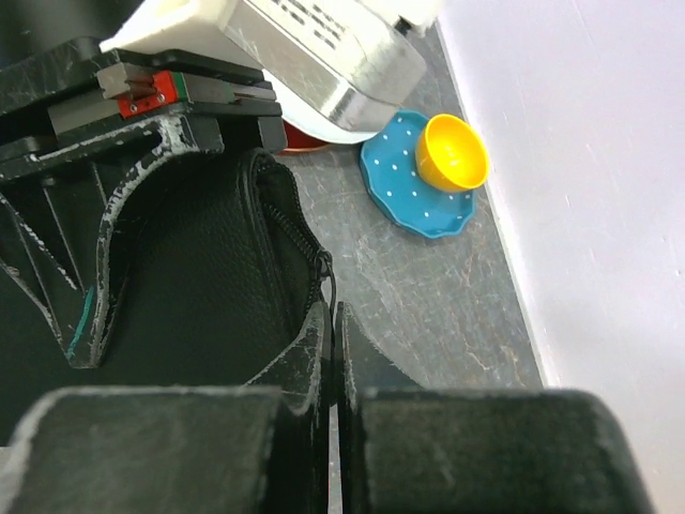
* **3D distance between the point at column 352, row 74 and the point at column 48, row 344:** 6.8 inches
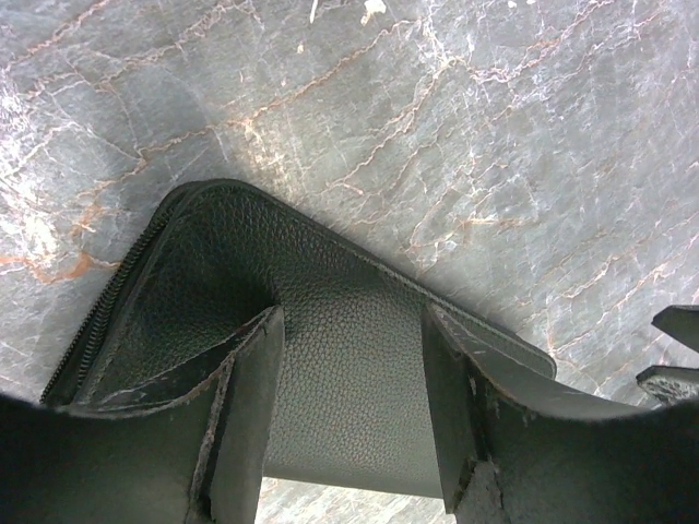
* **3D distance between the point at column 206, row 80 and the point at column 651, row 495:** 5.8 inches
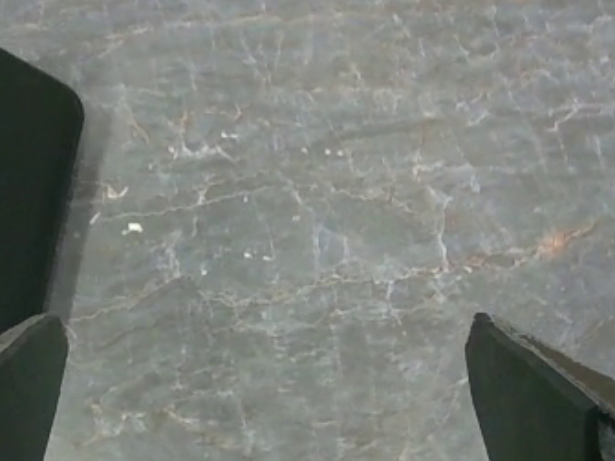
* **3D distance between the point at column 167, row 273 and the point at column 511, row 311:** 7.3 inches
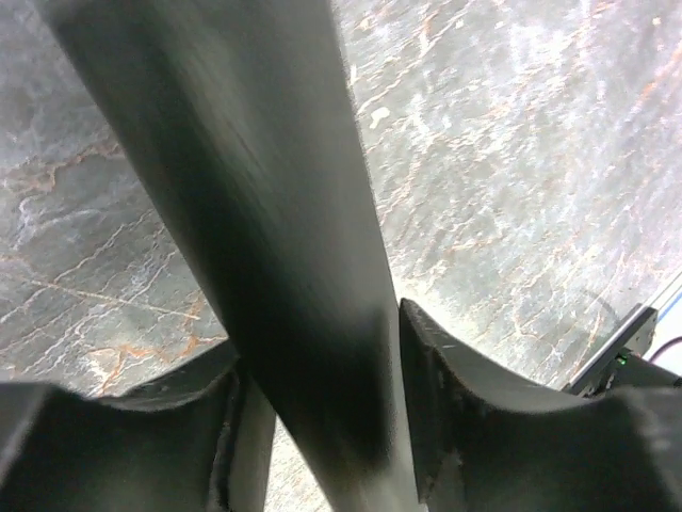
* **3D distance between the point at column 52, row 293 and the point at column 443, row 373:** 5.3 inches
